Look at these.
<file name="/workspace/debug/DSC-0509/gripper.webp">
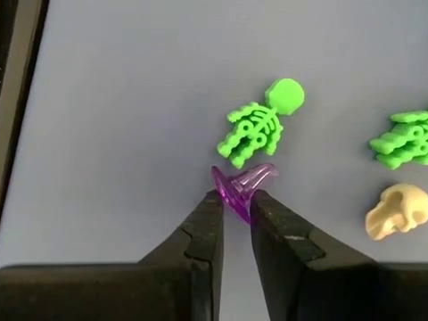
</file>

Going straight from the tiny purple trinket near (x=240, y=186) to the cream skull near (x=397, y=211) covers six centimetres.
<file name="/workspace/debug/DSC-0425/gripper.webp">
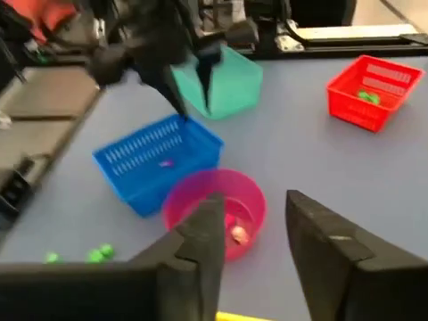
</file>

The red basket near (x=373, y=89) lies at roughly fifty-five centimetres from the camera.
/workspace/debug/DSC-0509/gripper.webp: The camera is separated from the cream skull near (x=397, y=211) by eleven centimetres.
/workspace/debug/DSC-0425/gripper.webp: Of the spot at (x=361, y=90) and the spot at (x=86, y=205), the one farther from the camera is the spot at (x=361, y=90).
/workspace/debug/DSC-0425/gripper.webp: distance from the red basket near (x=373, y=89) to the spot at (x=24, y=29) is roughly seventy-nine centimetres
